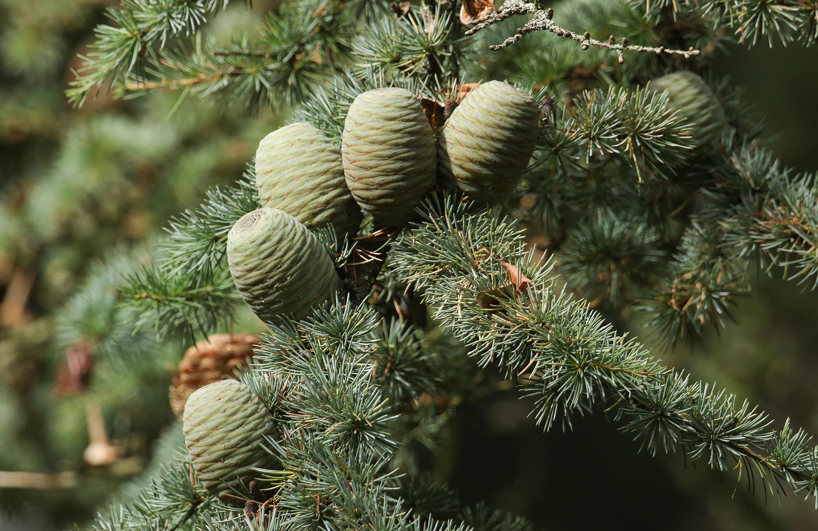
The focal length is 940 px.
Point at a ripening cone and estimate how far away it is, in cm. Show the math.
Pixel: (388, 154)
Opposite edges: (383, 88), (393, 224)
Apparent size = √((393 - 383)² + (224 - 88)²) = 136 px
Physical size ≈ 7.3 cm
Distance from the camera = focal length × physical size / apparent size = 940 × 7.3 / 136 = 50.5 cm
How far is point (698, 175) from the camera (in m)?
0.638
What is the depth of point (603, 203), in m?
0.652
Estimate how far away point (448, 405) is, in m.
0.679
